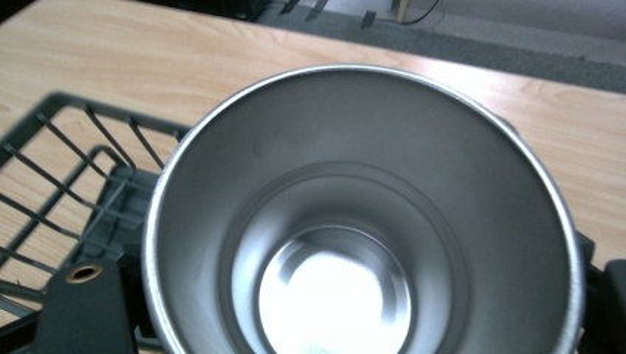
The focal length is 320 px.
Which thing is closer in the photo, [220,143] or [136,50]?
[220,143]

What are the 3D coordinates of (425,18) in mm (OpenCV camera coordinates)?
(517, -722, 1439)

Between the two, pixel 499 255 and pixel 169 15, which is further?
pixel 169 15

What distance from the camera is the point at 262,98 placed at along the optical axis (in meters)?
0.070

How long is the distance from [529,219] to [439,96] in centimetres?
2.9

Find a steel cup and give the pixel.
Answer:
(355, 221)

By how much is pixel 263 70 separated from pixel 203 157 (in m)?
0.275

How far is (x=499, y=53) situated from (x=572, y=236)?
60.30 inches

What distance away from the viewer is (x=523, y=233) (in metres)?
0.060

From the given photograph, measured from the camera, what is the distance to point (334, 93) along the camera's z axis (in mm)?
74

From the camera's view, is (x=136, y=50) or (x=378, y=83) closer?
(x=378, y=83)

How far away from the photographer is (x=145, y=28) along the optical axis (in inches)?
14.43

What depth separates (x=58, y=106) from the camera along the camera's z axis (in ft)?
0.532

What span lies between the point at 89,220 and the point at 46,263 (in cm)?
6.2

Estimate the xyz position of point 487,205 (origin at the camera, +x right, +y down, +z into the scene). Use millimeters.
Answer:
(37, 6, 68)

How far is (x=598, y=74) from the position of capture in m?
1.211

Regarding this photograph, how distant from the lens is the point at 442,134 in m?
0.071

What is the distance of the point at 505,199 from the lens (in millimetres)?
64
